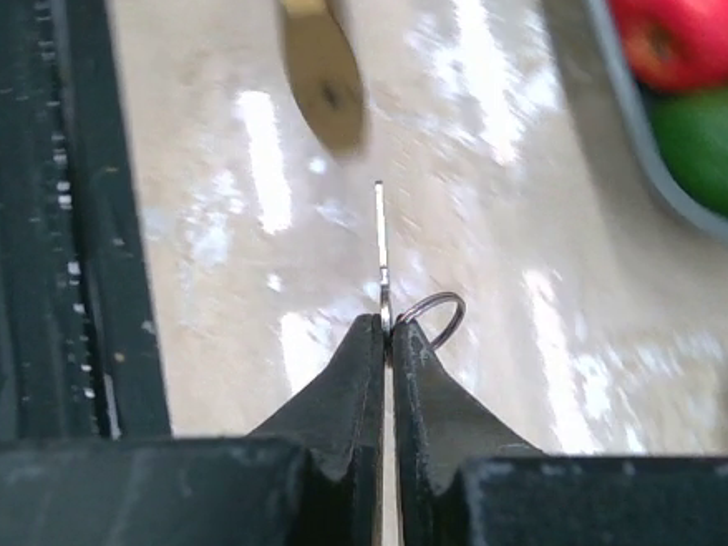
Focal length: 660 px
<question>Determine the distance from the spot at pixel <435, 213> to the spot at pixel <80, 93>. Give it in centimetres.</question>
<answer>22.8 cm.</answer>
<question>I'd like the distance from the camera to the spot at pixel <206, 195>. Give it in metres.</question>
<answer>0.376 m.</answer>
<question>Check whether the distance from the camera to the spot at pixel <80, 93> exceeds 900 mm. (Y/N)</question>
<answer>N.</answer>
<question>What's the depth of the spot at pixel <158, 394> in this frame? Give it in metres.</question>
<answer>0.368 m.</answer>
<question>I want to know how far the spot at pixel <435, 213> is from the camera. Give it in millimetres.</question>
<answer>354 mm.</answer>
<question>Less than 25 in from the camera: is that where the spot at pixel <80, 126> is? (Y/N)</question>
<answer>Y.</answer>
